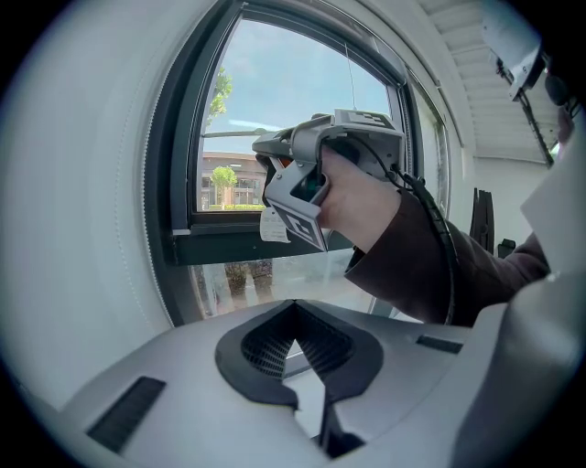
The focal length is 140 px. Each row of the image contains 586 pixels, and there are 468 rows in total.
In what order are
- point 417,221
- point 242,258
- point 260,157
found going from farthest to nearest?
1. point 242,258
2. point 260,157
3. point 417,221

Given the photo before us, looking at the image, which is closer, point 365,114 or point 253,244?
point 365,114

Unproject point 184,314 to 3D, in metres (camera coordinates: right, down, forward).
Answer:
(-0.253, 0.193, 0.246)

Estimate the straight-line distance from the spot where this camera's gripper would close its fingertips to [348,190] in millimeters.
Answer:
104

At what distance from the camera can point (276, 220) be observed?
0.160 meters

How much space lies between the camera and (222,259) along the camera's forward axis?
0.270 m

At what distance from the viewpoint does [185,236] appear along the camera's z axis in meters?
0.230

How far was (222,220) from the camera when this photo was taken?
0.262m

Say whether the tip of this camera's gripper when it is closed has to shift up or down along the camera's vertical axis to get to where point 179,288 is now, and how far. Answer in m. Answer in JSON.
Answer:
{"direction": "down", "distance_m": 0.069}

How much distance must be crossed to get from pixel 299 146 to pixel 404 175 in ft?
0.387

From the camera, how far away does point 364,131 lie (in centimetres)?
11.1

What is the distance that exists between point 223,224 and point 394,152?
0.970 feet

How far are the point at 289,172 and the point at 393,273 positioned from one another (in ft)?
0.456

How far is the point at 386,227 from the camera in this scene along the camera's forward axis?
11.0 cm

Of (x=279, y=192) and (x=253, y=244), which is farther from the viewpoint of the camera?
(x=253, y=244)

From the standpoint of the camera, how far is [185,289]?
10.43 inches

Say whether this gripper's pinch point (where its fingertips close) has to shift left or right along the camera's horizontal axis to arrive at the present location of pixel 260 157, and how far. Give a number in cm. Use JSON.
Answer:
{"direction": "left", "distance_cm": 5.7}

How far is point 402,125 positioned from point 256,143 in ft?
2.495

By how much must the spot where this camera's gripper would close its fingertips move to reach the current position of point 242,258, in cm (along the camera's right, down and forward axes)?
(-11.7, 0.2, 17.7)

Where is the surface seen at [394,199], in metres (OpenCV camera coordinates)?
(0.096, -0.032, 0.111)

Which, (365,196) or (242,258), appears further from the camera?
(242,258)

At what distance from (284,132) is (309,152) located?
0.203ft

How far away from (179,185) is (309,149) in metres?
0.234

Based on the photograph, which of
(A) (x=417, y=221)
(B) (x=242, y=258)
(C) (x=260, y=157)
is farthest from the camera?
(B) (x=242, y=258)

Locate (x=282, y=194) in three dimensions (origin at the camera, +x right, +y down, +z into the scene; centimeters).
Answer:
(-0.9, -3.5, 12.0)

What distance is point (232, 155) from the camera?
31.0 centimetres

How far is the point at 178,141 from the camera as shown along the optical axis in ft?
0.568
